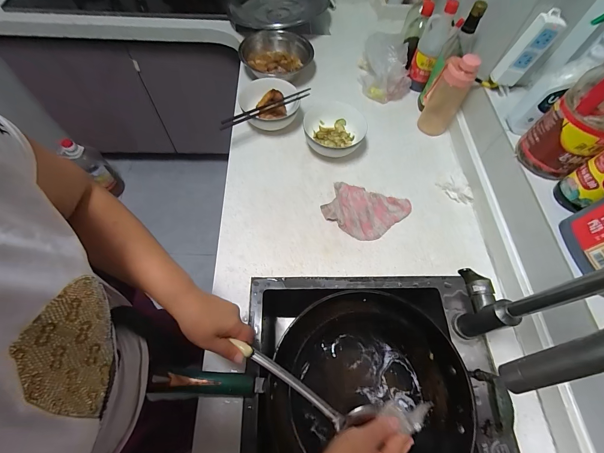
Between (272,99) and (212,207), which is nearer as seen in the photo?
(272,99)

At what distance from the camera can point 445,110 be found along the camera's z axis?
738 millimetres

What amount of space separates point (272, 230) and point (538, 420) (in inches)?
22.66

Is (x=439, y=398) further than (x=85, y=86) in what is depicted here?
No

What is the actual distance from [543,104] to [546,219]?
0.22 meters

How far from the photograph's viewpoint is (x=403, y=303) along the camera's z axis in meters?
0.54

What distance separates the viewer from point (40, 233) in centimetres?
23.2

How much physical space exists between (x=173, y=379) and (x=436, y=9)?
1047 mm

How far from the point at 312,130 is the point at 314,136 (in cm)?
1.6

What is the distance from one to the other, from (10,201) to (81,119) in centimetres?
177.4

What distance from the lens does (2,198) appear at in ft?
0.67

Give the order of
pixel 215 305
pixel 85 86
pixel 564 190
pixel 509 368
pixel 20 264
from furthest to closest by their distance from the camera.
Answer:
1. pixel 85 86
2. pixel 564 190
3. pixel 215 305
4. pixel 509 368
5. pixel 20 264

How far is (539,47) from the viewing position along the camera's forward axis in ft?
1.86

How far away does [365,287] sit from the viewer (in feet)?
1.86

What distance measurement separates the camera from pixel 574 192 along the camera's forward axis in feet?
1.61

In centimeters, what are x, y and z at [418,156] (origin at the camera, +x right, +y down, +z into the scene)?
(29.1, -17.4, 72.0)

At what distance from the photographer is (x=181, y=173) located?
165.9 cm

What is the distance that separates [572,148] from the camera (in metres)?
0.48

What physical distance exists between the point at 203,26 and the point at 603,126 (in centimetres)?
122.4

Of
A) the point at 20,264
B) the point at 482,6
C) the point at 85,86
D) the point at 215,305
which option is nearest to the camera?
the point at 20,264

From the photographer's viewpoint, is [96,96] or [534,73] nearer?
[534,73]

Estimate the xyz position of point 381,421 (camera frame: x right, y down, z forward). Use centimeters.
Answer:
(9.9, 24.2, 35.9)

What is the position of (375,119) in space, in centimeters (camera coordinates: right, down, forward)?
(19.7, -28.5, 77.0)
